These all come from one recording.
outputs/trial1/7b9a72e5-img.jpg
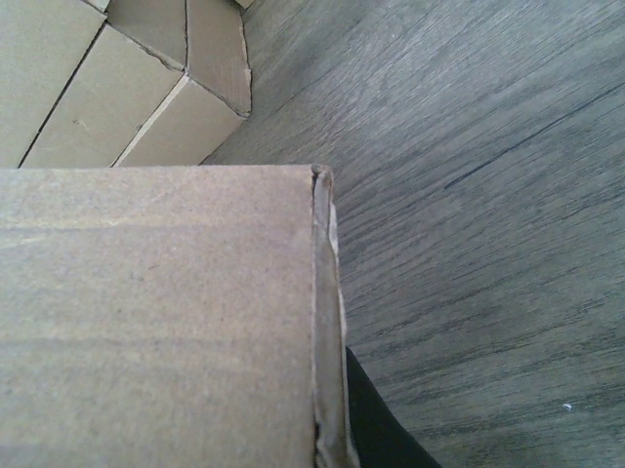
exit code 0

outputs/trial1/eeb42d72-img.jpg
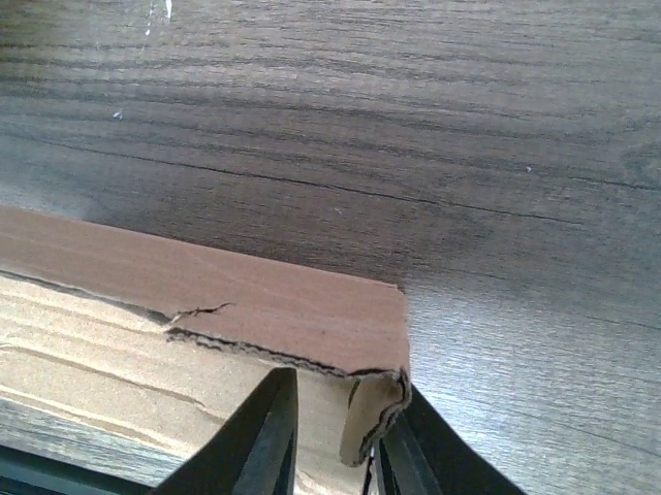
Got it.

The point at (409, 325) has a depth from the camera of 196 mm.
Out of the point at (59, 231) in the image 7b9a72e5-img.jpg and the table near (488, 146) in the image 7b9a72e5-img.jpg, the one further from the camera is the table near (488, 146) in the image 7b9a72e5-img.jpg.
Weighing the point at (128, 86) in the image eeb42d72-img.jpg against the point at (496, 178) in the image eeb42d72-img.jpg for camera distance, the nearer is the point at (496, 178) in the image eeb42d72-img.jpg.
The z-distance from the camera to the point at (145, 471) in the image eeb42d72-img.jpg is 222 mm.
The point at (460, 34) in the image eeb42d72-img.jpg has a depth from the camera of 190 mm.
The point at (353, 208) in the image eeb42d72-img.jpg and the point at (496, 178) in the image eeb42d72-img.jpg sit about 70 mm from each other.
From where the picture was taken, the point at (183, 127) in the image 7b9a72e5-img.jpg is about 331 mm away.
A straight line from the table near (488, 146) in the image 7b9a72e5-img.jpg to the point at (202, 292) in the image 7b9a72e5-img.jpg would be 158 mm long.
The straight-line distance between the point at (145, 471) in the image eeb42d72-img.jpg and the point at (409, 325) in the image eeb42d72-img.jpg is 168 mm.
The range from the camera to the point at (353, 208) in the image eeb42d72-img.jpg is 200 mm.
